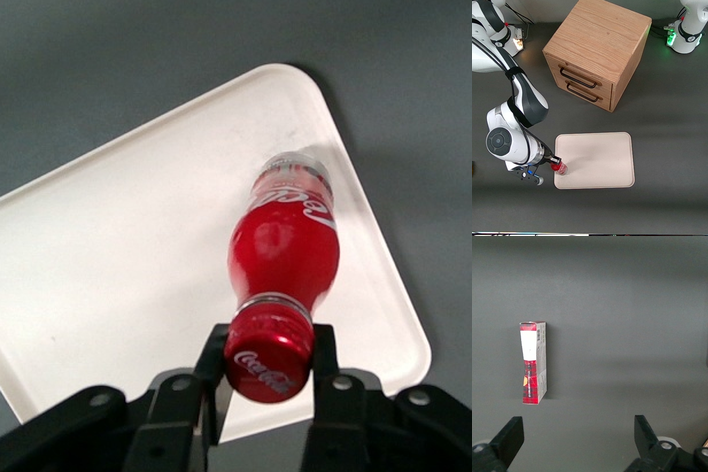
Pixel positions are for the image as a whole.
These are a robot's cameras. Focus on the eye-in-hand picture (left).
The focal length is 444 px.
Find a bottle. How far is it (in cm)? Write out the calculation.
Position in the image: (284, 243)
Opposite edges: (230, 277), (331, 286)
Span in pixels = √((331 − 230)² + (286 − 277)²) = 101 px
True span ≈ 4.2 cm
Depth = focal length × true span / span in pixels = 444 × 4.2 / 101 = 18.5 cm
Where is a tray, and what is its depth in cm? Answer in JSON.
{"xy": [95, 279], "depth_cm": 36.4}
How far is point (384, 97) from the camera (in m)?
0.30
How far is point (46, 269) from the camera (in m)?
0.37
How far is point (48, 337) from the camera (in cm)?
38.4
